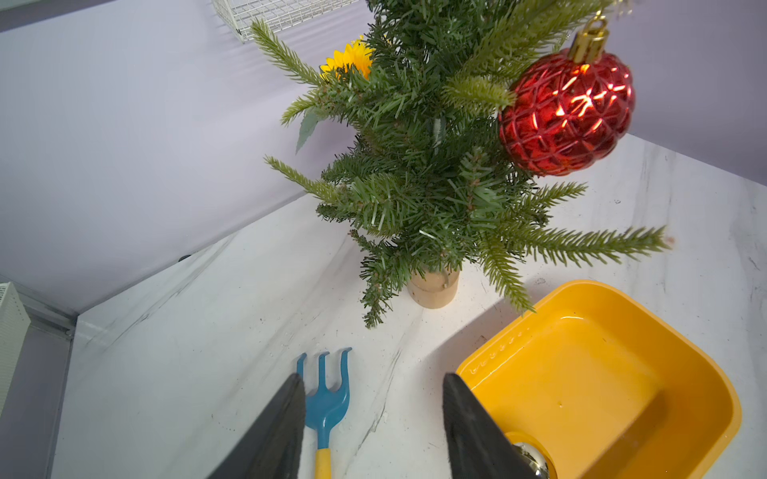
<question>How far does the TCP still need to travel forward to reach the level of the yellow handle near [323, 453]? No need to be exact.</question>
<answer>about 103 mm</answer>
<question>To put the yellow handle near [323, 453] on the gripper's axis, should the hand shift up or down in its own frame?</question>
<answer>down</answer>
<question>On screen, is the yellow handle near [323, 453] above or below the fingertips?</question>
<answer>below</answer>
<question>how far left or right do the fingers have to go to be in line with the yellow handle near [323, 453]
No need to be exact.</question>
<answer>60 mm left</answer>
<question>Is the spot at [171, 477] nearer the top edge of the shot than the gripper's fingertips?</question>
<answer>no</answer>
